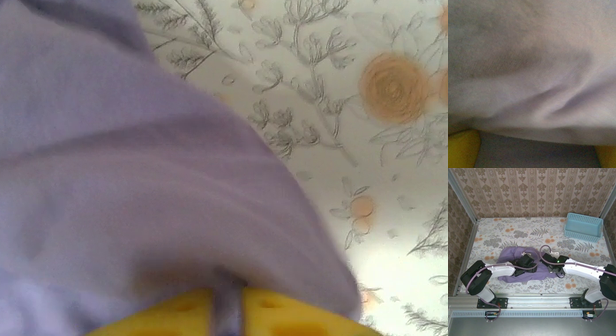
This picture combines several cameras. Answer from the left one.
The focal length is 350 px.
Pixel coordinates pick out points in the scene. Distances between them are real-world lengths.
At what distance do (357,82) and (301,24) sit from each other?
0.043m

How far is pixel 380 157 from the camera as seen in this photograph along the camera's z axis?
0.182 metres

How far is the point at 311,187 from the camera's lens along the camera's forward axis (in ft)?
0.580

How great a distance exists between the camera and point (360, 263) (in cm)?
17.8

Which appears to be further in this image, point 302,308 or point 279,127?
point 279,127

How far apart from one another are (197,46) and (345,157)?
9.5 cm

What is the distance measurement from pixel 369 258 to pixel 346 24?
0.407 ft

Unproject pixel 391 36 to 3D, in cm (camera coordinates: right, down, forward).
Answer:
(9.0, -7.1, 18.5)

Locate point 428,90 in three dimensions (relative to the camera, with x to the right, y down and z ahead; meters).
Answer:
(0.111, -0.042, 0.186)

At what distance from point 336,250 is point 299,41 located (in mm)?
109

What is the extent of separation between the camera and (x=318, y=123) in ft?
0.586

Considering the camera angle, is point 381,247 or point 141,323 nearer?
point 141,323

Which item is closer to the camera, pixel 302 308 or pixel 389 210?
pixel 302 308

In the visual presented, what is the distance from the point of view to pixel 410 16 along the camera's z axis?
0.187 m

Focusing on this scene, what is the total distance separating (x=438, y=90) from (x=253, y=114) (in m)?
0.104

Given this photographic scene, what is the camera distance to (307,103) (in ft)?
0.585

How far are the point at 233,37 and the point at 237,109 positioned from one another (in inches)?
1.46

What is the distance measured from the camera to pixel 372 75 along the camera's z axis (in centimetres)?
18.3

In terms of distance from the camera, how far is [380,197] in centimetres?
18.1

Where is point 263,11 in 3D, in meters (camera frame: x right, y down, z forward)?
(0.021, -0.081, 0.178)

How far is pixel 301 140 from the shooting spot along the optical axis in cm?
17.7
